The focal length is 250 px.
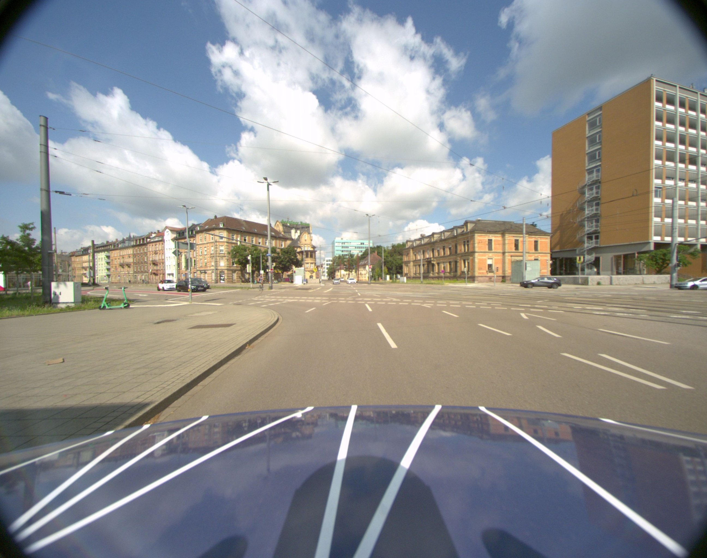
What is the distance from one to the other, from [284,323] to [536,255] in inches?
2508

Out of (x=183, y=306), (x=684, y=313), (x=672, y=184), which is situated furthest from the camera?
(x=672, y=184)

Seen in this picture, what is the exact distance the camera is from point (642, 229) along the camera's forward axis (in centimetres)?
4737

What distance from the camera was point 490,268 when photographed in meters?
52.9

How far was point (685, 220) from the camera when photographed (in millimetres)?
49412

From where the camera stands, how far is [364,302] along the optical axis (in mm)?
16262

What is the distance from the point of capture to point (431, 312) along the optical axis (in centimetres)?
1102

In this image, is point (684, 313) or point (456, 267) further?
point (456, 267)

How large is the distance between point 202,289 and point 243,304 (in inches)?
635

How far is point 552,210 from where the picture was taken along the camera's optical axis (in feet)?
209

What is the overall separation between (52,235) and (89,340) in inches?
452

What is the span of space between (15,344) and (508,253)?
62.4 metres

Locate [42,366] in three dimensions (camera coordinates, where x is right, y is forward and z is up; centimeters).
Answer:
(-624, 496, -169)

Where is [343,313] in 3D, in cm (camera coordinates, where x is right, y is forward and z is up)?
(-52, 1172, -148)

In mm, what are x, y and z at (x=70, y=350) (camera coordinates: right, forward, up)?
(-7088, 6193, -1723)

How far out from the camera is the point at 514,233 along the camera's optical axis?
174ft

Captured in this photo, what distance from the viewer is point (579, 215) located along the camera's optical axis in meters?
57.7

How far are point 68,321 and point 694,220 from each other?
298ft

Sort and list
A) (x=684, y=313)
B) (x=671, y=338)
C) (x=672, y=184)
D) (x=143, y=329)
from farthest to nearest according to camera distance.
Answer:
(x=672, y=184), (x=684, y=313), (x=143, y=329), (x=671, y=338)

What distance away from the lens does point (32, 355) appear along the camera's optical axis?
5.78m

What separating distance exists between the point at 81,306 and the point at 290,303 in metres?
10.6

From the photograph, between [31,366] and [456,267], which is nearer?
[31,366]

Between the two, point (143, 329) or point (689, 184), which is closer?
point (143, 329)
